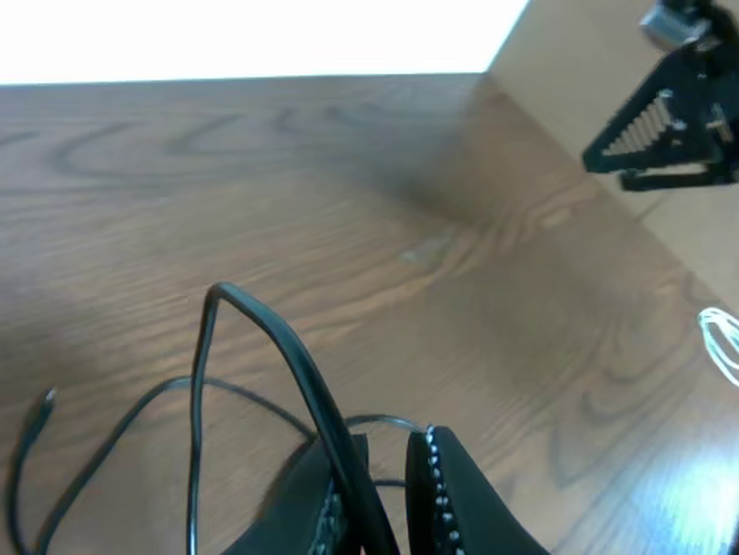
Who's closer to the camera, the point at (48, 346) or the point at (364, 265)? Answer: point at (48, 346)
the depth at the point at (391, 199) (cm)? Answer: 59
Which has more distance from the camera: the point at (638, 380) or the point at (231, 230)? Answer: point at (638, 380)
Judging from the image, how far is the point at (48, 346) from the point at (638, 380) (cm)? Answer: 59
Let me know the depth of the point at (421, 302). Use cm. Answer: 50
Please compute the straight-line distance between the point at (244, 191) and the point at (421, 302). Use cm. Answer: 21
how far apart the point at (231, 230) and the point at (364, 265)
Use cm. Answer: 13
